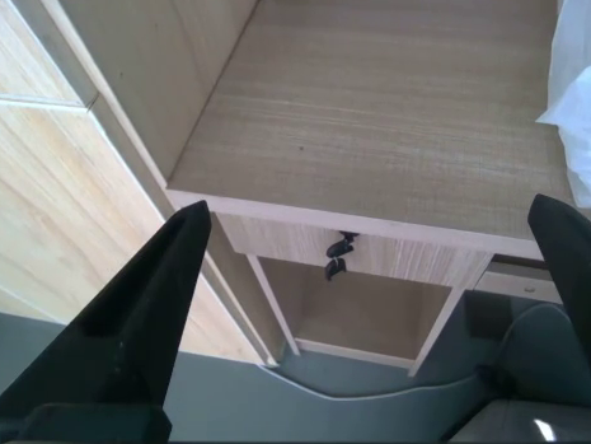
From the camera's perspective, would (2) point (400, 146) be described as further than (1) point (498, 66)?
No

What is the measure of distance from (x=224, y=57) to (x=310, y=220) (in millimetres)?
238

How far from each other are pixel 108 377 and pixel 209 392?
40.90 inches

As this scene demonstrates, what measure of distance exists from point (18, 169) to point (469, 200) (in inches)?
16.86

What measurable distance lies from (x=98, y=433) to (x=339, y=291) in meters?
0.933

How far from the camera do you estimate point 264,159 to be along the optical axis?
0.422 m

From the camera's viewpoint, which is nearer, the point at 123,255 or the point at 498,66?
the point at 498,66

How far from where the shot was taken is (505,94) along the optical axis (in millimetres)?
439

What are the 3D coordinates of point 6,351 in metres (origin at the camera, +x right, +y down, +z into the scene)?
(-0.763, 0.345, 1.140)

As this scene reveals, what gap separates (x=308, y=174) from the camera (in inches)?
15.98

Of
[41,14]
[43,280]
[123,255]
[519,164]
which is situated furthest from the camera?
[43,280]

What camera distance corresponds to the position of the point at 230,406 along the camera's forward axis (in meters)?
0.998

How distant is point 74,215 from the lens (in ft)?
1.544

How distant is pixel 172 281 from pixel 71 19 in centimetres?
25.0

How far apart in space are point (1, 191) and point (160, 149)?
19.4 cm

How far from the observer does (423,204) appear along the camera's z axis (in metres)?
0.376

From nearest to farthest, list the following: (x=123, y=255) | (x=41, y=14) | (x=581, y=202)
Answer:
(x=41, y=14) < (x=581, y=202) < (x=123, y=255)

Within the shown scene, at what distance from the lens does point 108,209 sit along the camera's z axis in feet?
1.457

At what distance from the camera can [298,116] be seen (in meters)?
0.449

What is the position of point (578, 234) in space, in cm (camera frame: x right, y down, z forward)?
(7.3, 0.3, 10.0)

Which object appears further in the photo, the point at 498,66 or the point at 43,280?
the point at 43,280

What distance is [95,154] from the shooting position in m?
0.363

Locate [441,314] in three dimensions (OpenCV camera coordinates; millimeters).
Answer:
(230, 146, 624)
